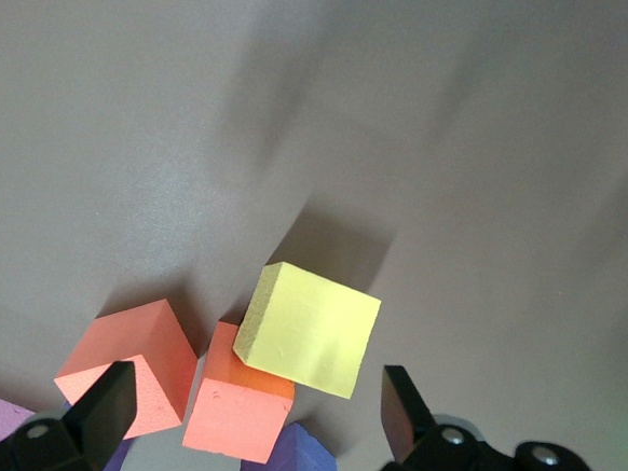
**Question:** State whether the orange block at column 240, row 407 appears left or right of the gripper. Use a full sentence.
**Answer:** With the gripper as reference, the orange block at column 240, row 407 sits to the left.

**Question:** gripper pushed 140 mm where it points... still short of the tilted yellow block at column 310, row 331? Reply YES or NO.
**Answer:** NO

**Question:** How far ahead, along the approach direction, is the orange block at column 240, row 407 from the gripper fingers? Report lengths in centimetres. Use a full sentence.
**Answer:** The approach depth from the fingertips to the orange block at column 240, row 407 is about 9.6 cm.

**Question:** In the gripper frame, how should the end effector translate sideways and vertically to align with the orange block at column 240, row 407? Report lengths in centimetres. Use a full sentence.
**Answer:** The sideways and vertical offset from the gripper's axis to the orange block at column 240, row 407 is 1.9 cm to the left and 6.1 cm down.

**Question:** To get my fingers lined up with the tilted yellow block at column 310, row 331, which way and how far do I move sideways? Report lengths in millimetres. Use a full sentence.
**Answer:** The side-to-side move that centers the gripper on the tilted yellow block at column 310, row 331 is 24 mm to the right.

